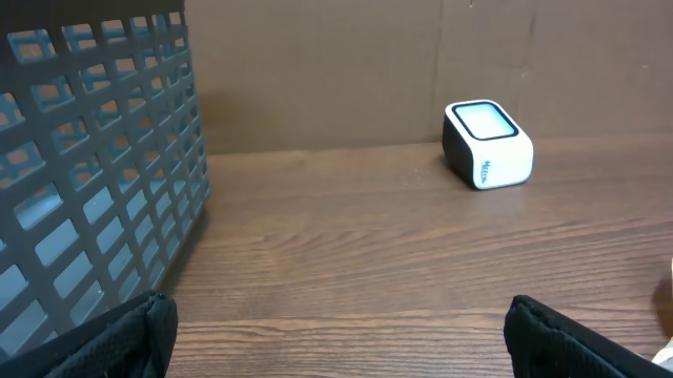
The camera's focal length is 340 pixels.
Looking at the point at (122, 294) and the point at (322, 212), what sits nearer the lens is the point at (122, 294).
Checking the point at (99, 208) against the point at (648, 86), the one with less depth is the point at (99, 208).
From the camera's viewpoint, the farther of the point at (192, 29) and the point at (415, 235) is the point at (192, 29).
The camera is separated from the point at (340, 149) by 617 millimeters.
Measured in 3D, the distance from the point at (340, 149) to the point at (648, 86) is 529 millimeters.
